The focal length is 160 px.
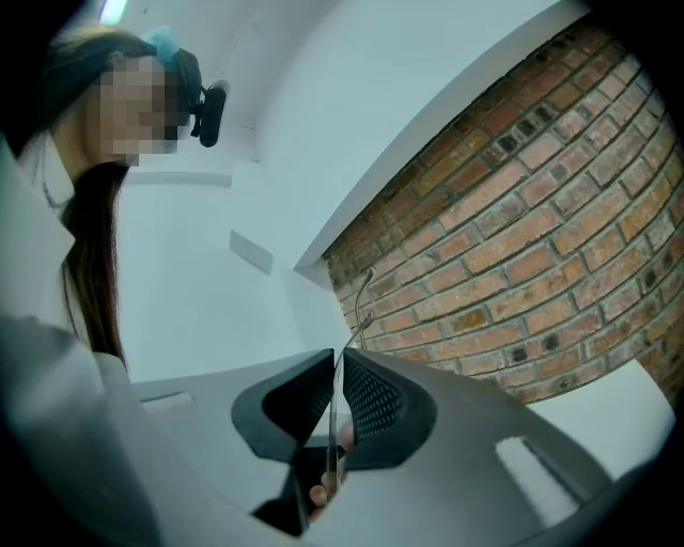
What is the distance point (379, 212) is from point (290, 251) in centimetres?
37.3

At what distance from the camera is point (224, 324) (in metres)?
0.490

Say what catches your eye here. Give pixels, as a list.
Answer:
- glasses [364, 323]

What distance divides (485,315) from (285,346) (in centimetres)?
61.3

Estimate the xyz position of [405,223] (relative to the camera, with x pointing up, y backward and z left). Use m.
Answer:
(0.138, -0.432, -0.178)

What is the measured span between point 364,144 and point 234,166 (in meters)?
0.930

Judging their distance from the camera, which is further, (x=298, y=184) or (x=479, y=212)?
(x=298, y=184)

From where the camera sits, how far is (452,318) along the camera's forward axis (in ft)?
1.137

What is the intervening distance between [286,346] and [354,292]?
1.063 ft

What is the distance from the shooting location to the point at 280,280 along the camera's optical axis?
64.1 centimetres

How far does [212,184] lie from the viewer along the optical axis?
0.690m

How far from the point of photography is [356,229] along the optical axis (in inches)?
22.55

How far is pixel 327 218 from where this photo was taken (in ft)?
1.459

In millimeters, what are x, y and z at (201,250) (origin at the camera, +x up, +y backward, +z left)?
(92, -550, 596)

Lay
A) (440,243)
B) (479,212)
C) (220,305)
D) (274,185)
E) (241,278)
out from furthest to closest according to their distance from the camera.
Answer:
(274,185)
(241,278)
(220,305)
(440,243)
(479,212)

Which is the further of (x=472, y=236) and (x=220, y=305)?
(x=220, y=305)

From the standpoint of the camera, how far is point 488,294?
0.927 ft

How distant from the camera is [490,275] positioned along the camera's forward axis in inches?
11.06
